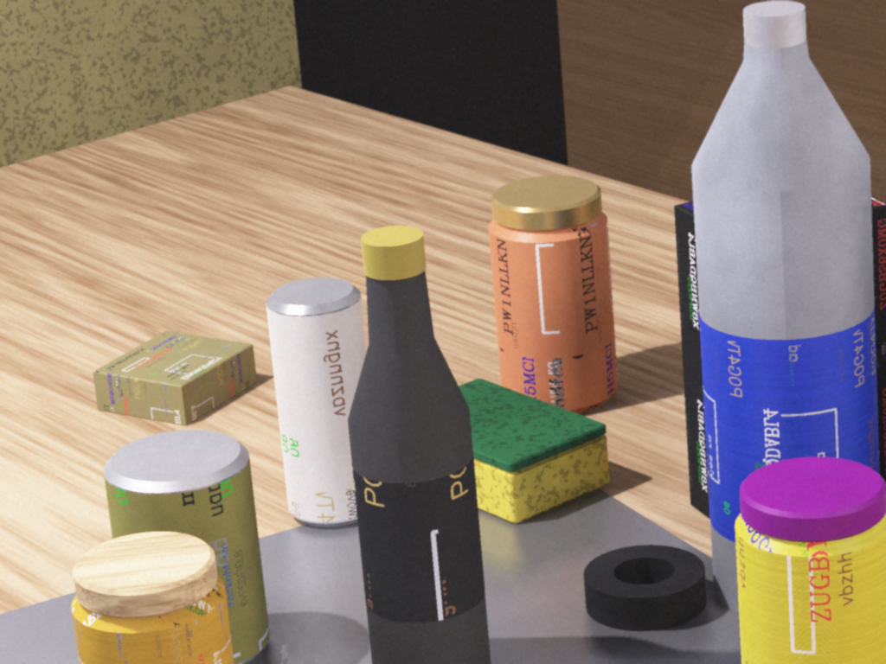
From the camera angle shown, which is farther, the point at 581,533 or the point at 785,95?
the point at 581,533

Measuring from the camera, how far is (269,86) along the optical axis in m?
2.481

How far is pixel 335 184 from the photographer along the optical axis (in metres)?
2.219

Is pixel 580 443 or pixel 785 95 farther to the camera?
pixel 580 443

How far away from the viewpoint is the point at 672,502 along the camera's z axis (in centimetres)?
161.5

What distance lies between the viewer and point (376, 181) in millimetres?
2216

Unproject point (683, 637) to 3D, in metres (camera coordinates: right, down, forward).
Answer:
(0.123, 0.156, 1.458)

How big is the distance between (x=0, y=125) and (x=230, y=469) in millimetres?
956

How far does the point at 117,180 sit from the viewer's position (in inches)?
89.59

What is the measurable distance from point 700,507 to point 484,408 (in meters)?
0.149

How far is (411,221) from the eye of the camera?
2119 mm

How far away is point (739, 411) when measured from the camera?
1.434 m

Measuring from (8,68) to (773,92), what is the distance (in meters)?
1.065

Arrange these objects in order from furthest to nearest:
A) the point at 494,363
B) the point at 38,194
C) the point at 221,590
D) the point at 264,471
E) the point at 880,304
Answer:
1. the point at 38,194
2. the point at 494,363
3. the point at 264,471
4. the point at 880,304
5. the point at 221,590

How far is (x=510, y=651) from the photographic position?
146.0cm

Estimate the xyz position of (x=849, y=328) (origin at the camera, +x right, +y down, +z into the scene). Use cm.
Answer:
(20.1, -0.2, 141.7)

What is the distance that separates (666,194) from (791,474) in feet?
11.299

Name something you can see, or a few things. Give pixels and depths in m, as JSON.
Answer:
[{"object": "jar", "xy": [812, 563], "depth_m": 1.324}]
